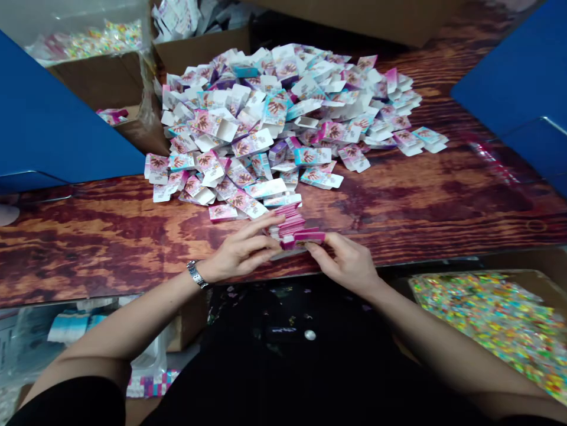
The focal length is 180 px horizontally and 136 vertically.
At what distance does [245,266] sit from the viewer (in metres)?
0.248

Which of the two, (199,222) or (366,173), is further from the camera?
(366,173)

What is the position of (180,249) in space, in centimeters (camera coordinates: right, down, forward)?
(-21.8, 10.2, 35.4)

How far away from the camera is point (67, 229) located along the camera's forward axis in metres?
0.341

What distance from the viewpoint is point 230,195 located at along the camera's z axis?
0.377 m

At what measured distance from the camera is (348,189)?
1.464 feet

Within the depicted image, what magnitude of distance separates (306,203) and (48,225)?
0.617 m

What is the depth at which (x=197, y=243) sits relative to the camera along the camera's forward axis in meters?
0.362

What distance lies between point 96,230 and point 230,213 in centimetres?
32.3

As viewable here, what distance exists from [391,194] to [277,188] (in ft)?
0.813

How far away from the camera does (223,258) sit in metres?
0.238

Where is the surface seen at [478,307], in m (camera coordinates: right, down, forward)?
(0.421, 0.277, 0.501)

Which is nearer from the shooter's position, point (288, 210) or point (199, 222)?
point (288, 210)

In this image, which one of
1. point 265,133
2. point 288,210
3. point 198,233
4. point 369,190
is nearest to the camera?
point 288,210

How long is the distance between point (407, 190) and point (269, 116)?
35.4cm

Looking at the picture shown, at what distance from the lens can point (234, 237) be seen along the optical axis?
0.255 m

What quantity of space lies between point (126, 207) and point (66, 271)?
0.219 metres

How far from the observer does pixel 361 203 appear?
43.6 cm

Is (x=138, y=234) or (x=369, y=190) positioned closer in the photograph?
(x=138, y=234)

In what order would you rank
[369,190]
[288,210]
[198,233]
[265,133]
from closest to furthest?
[288,210] → [265,133] → [198,233] → [369,190]

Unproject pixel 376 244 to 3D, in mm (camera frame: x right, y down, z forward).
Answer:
(177, 83, 406)

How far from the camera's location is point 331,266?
0.286 meters

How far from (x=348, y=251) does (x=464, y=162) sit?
445mm
